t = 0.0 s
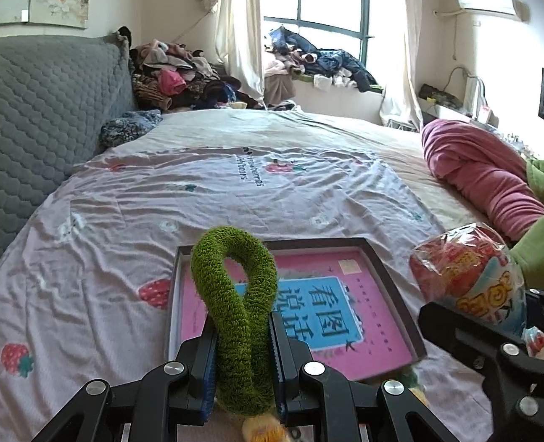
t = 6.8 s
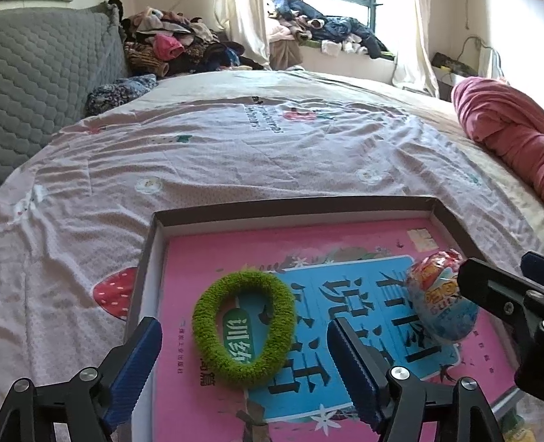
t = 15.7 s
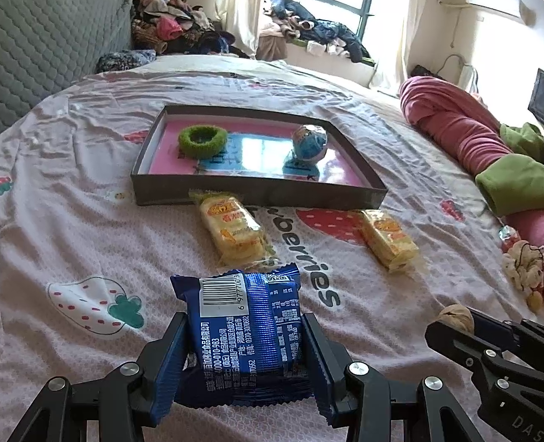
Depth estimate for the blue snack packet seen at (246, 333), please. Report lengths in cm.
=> 10.3
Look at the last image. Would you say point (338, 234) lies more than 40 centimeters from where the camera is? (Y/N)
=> N
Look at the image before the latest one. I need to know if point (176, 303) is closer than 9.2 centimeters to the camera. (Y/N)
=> N
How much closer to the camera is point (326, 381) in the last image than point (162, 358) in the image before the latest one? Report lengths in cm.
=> 7.2
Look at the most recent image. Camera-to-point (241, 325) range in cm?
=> 10.5
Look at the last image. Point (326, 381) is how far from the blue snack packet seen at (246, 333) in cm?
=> 4.3
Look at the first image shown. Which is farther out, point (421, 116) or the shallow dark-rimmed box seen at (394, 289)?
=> point (421, 116)
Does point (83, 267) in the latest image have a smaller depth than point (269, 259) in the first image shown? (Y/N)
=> N
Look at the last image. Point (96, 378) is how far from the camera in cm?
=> 10.7
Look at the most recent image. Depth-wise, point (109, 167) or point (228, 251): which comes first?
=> point (228, 251)
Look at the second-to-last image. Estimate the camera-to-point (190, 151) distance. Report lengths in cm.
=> 35.6
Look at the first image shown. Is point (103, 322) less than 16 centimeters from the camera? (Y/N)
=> N
